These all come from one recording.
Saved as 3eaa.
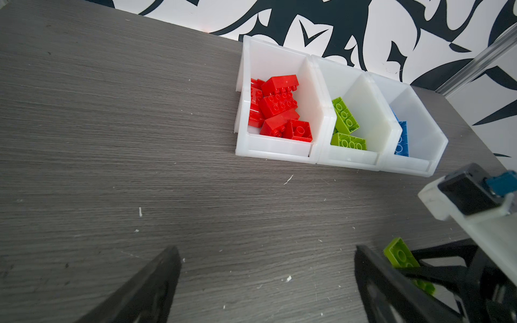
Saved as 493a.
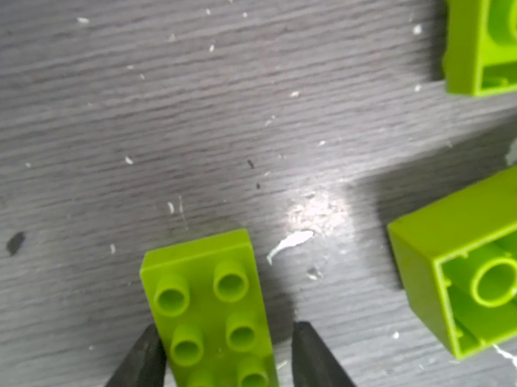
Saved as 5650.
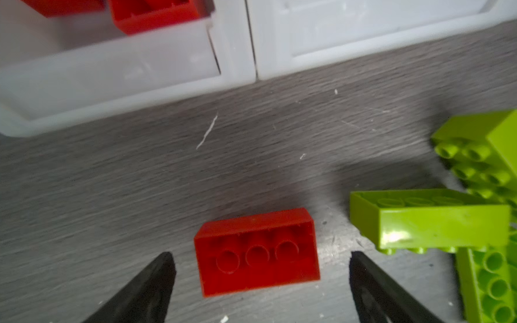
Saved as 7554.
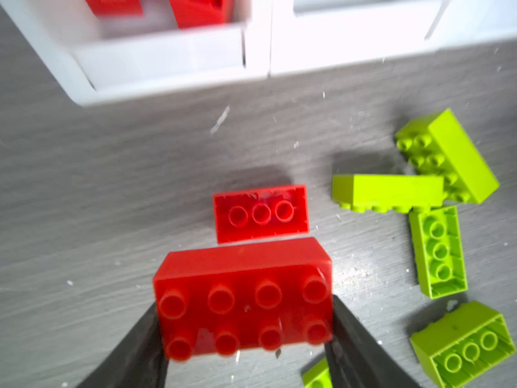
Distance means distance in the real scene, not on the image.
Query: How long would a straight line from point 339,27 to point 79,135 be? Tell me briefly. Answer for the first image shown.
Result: About 57.3 centimetres.
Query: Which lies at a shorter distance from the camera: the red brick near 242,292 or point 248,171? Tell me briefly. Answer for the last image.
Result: Going with the red brick near 242,292.
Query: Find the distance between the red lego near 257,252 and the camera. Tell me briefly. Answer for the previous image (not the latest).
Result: 11.0 centimetres or so.
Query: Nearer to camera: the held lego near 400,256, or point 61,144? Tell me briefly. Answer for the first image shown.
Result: Point 61,144 is closest.
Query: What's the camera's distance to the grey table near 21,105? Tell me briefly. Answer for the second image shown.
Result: That's 6.7 centimetres.
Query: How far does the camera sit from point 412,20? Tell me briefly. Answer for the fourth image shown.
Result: 13.4 centimetres from the camera.
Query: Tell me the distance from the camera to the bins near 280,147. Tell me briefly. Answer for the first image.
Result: Roughly 24.6 centimetres.
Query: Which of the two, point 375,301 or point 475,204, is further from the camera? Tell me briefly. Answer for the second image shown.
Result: Point 375,301 is farther.
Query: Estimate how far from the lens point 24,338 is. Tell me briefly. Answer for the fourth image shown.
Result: Its depth is about 15.4 centimetres.
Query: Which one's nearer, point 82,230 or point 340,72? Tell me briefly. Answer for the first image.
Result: Point 82,230 is closer.
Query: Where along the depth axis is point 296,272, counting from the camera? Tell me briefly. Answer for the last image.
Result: Close to 7.6 centimetres.
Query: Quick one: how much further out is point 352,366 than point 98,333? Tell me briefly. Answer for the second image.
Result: Roughly 2.3 centimetres.
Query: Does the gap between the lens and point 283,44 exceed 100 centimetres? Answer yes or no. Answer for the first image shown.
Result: No.
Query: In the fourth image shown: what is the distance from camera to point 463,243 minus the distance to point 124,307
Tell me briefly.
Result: Roughly 3.4 centimetres.
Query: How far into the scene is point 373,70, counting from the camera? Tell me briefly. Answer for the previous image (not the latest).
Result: Its depth is about 11.7 centimetres.
